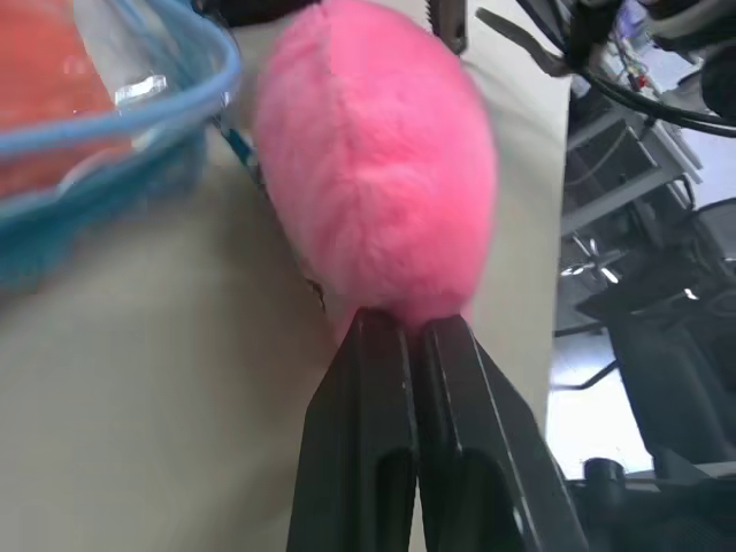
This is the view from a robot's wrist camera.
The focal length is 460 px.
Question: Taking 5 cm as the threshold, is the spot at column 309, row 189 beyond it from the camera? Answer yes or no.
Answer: yes

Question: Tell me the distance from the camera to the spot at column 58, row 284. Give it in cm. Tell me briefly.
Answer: Looks like 8.8 cm.

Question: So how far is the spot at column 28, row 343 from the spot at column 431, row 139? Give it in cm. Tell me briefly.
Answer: ~8.2 cm

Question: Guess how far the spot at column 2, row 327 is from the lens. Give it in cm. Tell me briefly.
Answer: Close to 8.1 cm.

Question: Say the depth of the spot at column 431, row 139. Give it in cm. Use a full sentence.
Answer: The camera is 8.2 cm from the spot at column 431, row 139.

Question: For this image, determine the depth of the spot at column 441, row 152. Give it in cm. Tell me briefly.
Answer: Looks like 8.1 cm.

